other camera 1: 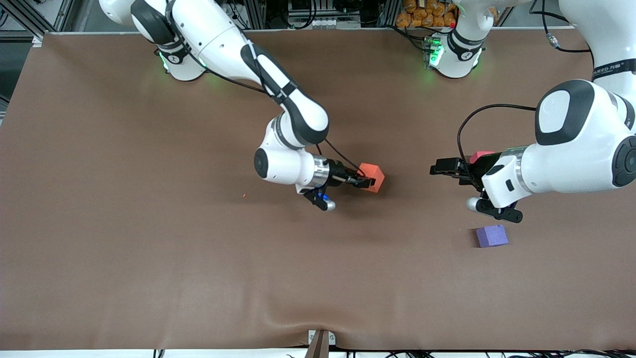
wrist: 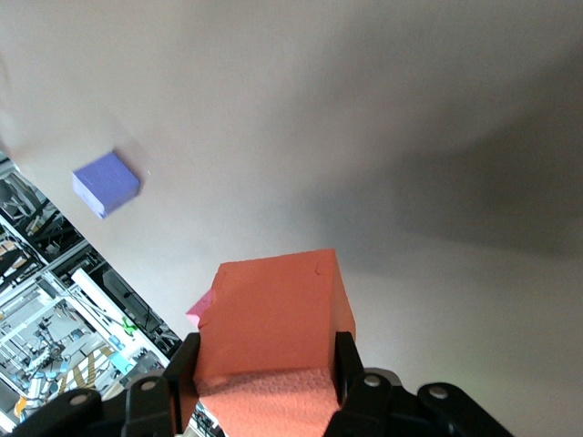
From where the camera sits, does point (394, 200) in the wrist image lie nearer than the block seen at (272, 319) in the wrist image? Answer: no
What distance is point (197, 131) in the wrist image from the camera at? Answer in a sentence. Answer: I'd estimate 12.9 inches.
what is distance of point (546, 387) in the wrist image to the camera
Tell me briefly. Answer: 10.0 inches, roughly.
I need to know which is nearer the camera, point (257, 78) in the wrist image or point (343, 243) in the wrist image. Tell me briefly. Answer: Should be point (257, 78) in the wrist image.
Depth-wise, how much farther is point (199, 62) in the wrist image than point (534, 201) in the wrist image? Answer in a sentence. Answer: It's 3.4 inches farther away.
